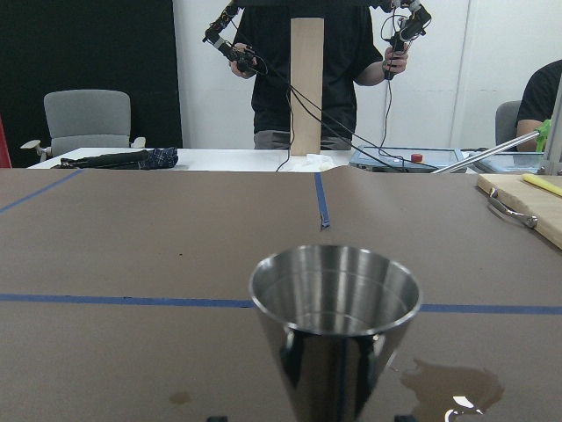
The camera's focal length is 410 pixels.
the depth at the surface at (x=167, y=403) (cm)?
22.5
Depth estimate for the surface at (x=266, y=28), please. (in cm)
149.3
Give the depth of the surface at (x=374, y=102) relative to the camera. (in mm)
2480
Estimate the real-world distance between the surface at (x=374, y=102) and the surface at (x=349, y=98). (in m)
0.957
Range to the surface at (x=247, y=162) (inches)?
47.4
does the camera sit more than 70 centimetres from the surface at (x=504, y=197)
No.
